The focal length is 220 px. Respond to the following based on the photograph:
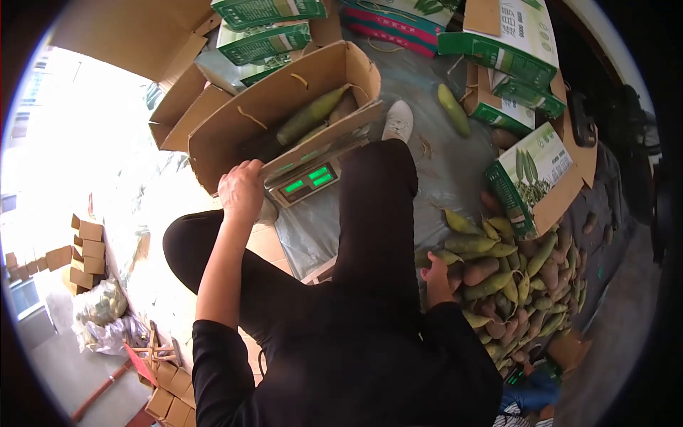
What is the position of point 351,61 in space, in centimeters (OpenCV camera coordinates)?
(3.2, -30.4, 36.1)

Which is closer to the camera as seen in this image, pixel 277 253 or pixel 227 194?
pixel 227 194

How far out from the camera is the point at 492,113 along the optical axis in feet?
1.725

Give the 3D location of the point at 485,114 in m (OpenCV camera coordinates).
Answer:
(0.500, -0.328, 0.546)

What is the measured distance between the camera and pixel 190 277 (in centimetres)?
33.4

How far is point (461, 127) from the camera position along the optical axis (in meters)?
0.604

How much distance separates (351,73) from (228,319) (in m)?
0.537

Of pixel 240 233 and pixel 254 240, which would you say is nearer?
pixel 240 233

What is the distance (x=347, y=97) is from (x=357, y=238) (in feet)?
1.232

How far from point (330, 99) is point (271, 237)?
1.661ft

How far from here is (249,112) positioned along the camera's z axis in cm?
40.0

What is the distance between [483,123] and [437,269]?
1.858ft

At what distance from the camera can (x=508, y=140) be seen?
1.923ft

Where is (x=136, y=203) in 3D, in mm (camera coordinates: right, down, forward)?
(-1038, -45, 781)

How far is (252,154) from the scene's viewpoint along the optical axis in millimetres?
527

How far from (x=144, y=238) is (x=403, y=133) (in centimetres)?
128.9

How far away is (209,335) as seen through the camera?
24.3 cm

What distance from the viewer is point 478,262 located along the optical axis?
649mm

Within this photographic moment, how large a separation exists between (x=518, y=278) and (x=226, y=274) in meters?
0.935

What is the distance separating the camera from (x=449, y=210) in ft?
2.188

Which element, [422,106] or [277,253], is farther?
[277,253]
